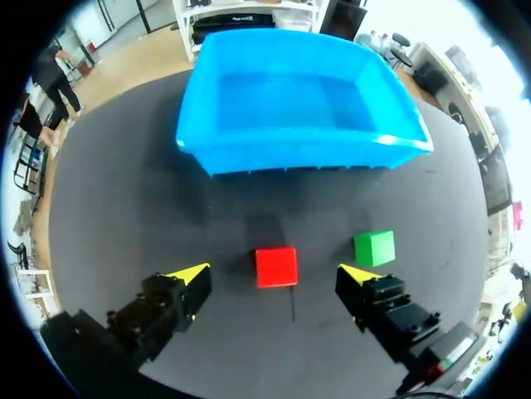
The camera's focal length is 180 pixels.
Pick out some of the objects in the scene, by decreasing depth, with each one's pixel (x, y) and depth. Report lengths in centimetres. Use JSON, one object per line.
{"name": "blue plastic bin", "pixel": [254, 99], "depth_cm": 17.9}
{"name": "green cube", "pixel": [372, 248], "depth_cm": 13.3}
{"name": "red cube", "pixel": [275, 267], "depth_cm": 12.4}

